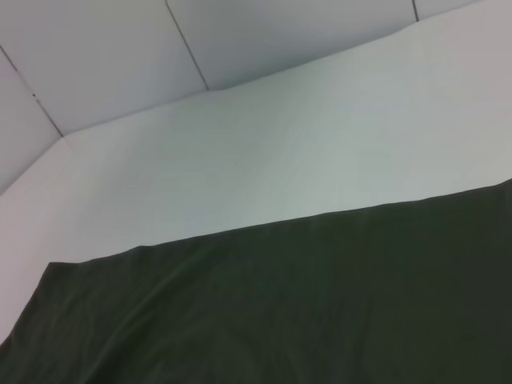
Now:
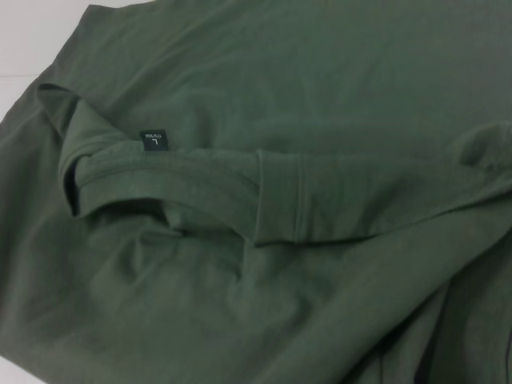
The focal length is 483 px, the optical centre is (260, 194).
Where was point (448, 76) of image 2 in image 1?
[452, 353]
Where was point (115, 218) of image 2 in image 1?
out of view
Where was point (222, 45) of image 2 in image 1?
[195, 308]
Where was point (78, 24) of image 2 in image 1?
[37, 283]
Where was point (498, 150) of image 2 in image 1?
out of view
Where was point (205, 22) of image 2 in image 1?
[175, 278]
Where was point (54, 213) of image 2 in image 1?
out of view
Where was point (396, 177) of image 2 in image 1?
out of view
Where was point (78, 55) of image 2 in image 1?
[38, 324]
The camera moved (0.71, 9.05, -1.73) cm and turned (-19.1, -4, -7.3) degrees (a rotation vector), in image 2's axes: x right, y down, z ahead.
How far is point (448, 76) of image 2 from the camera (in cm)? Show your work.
Same point in image 1: (452, 353)
Lens distortion: small
Without the rotation = (452, 353) rotated by (19.1, 4, 7.3) degrees = (468, 213)
Shift in y = 213 - 76 = 137 px
Pixels from centre = 213 - 194 = 19 px
Depth = (focal length · move down - pixels from centre · move ahead) / shift = (483 · 9.05 - 19 · (-1.73)) / 137 = (4371.15 - (-32.87)) / 137 = 4404.02 / 137 = 32.1 cm
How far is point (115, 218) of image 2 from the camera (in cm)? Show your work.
Same point in image 1: out of view, so can't triangulate
Depth ≈ 35.5 cm
